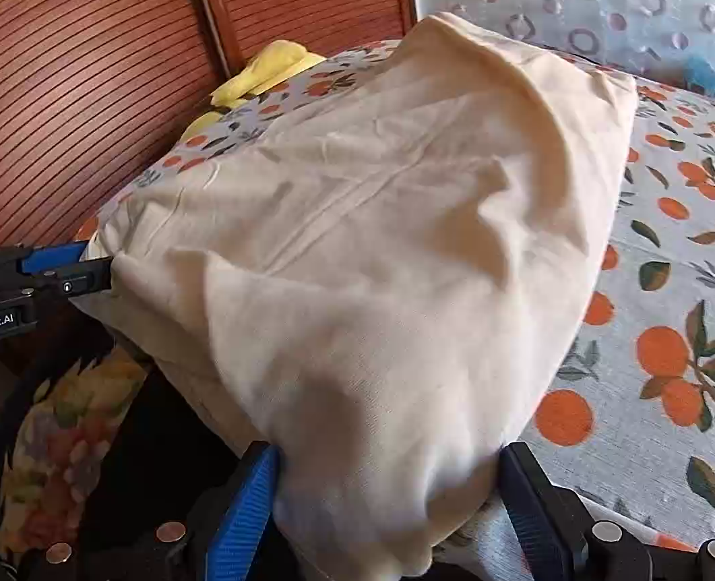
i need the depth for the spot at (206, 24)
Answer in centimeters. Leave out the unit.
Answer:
72.1
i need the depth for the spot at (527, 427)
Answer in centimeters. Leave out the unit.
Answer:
11.0
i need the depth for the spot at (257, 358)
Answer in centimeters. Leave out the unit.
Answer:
12.0
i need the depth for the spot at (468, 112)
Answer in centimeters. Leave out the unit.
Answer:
20.0
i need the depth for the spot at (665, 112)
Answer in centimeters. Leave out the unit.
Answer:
23.8
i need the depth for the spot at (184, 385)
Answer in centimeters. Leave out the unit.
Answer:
14.6
